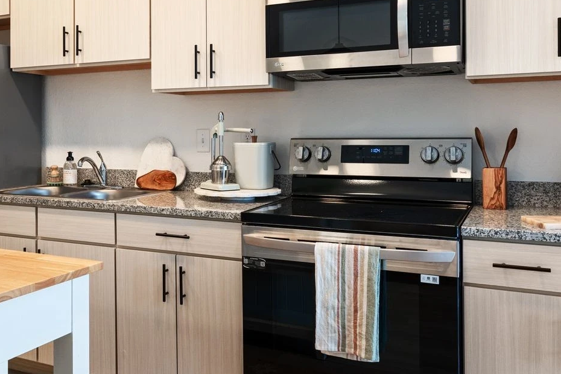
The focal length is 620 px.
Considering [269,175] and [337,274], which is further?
[269,175]

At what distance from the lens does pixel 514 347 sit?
217 centimetres

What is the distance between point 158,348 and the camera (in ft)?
8.70

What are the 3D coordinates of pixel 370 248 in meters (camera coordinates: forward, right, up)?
(2.21, 0.29, -0.20)

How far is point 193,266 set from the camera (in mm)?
2557

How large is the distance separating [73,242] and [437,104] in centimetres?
171

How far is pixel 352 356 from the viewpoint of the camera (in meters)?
2.24

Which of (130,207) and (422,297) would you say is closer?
(422,297)

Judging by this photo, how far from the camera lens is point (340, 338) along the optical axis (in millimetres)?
2231

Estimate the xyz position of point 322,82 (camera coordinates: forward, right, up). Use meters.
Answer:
(2.91, 0.18, 0.48)

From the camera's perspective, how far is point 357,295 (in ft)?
7.24

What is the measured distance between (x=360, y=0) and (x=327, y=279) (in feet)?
3.50

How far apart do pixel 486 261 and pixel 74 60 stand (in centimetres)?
209

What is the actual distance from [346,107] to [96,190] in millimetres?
1377

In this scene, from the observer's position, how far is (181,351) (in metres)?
2.61

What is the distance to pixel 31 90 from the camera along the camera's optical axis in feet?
11.2

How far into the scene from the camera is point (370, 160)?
110 inches

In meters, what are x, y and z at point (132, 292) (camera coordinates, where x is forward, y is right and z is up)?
(2.68, -0.65, -0.46)

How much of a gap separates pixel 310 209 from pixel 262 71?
618mm

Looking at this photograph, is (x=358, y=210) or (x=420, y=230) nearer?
(x=420, y=230)

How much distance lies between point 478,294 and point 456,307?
0.08m
